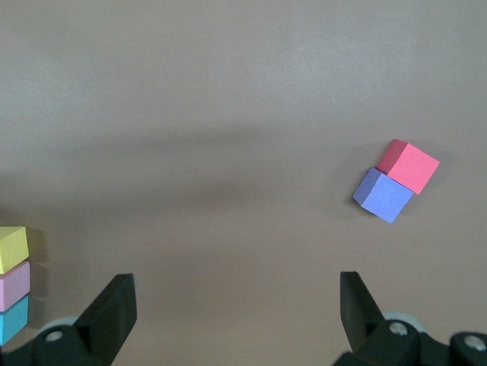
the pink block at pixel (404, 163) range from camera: 533 millimetres
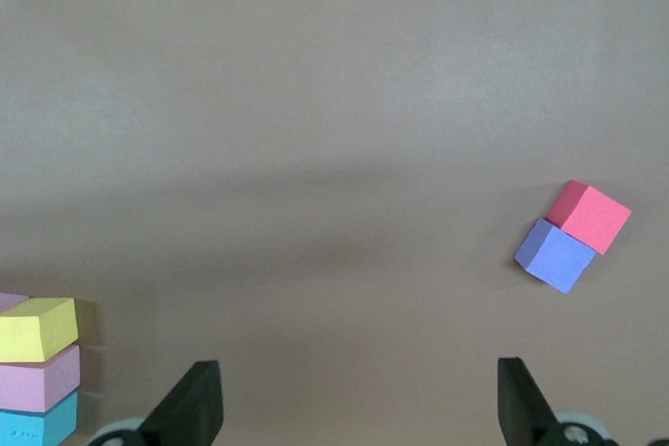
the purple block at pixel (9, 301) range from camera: 640 millimetres
